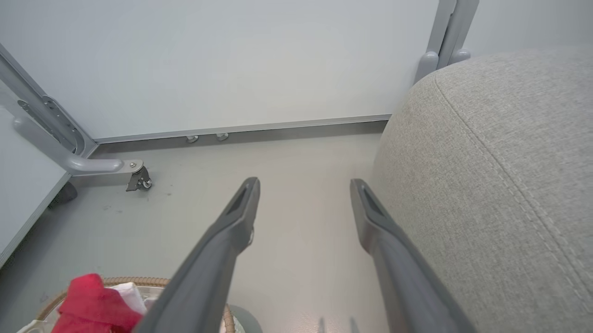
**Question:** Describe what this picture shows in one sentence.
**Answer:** A gripper's two dark grey fingers point out over a pale grey floor, with white panels on metal frames behind, a grey fabric-covered piece of furniture on the right and a basket holding red and white cloth at the lower left.

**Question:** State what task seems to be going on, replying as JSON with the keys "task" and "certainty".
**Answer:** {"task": "possibly picking up cloth items or putting them in a basket", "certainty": "low"}

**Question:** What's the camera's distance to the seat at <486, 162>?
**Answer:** Approximately 17.1 cm

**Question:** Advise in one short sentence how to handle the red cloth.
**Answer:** Pinch a raised fold of it gently and lift it straight up so it doesn't snag on the basket's rim.

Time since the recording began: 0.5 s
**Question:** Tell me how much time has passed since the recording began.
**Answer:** 0.5 s

